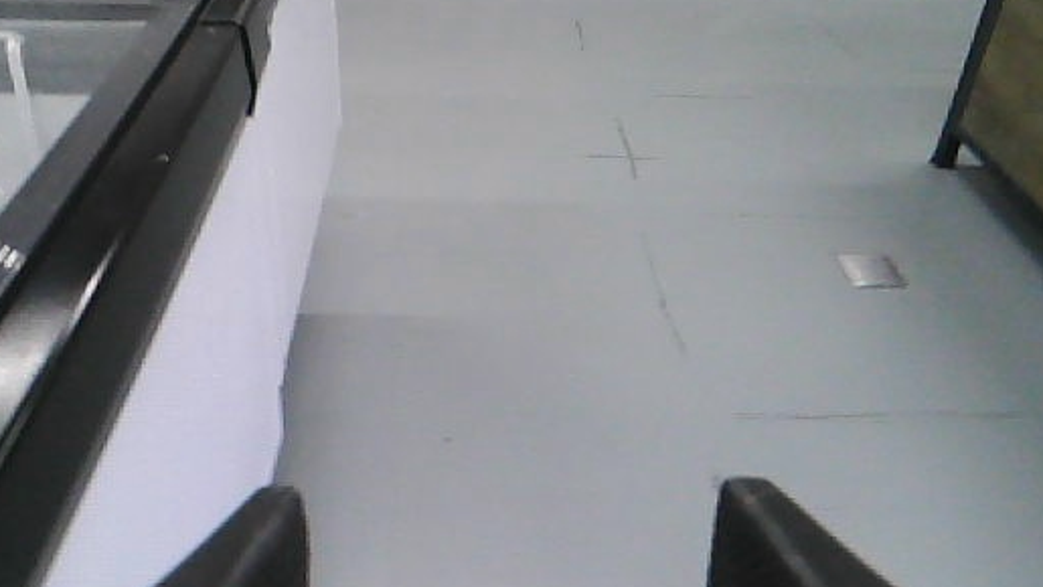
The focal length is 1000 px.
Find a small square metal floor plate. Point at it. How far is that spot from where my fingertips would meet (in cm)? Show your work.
Where the fingertips would meet: at (515, 547), depth ~ 12.0 cm
Small square metal floor plate: at (871, 270), depth ~ 213.8 cm
Ahead = object depth - fingertip depth = 213.8 - 12.0 = 201.8 cm
Right of the fingertips ~ 76.4 cm
Down from the fingertips ~ -9.0 cm
Straight-line distance = sqrt(ahead**2 + right**2 + down**2) = sqrt(201.8**2 + 76.4**2 + (-9.0)**2) = 216.0 cm
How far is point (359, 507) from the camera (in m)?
1.459
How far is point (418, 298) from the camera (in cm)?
196.0
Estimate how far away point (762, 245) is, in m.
2.197
